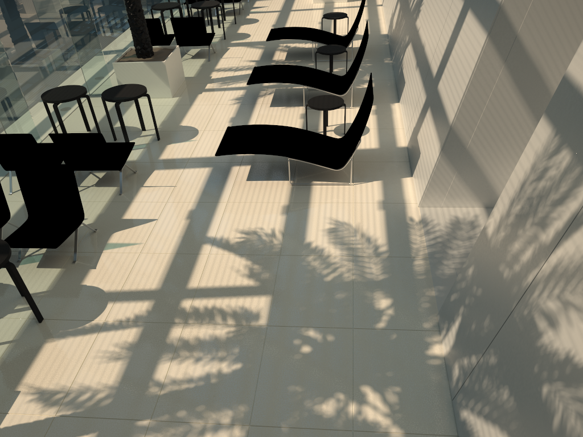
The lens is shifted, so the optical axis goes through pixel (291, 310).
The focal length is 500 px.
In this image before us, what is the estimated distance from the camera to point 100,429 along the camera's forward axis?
13.2 ft

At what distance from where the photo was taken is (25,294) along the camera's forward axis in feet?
15.5

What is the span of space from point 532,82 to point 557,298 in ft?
11.0

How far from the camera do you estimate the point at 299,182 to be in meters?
6.80

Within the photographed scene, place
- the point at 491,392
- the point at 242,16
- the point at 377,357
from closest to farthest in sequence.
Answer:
the point at 491,392, the point at 377,357, the point at 242,16

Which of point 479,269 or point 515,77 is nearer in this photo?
point 479,269

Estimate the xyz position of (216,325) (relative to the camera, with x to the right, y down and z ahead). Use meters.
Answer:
(-0.73, 0.15, 4.83)

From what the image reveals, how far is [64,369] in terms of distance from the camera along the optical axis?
4.51m

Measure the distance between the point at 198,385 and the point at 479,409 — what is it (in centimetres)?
227

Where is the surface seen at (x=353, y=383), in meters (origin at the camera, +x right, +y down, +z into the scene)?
(0.53, 0.62, 4.24)

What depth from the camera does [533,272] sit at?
3151 millimetres

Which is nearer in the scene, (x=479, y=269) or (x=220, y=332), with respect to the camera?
(x=479, y=269)

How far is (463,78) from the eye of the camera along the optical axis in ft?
17.6

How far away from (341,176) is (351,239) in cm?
152

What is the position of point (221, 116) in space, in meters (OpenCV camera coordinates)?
(-1.21, -3.38, 8.64)

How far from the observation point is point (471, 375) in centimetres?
377

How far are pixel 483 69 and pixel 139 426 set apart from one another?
15.6 feet

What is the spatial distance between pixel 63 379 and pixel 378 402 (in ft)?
9.08

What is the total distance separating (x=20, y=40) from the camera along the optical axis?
7.63m

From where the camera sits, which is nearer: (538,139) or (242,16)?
(538,139)

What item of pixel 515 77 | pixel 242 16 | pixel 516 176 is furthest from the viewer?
pixel 242 16

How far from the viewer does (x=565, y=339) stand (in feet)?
8.83

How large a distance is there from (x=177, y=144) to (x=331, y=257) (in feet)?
12.7
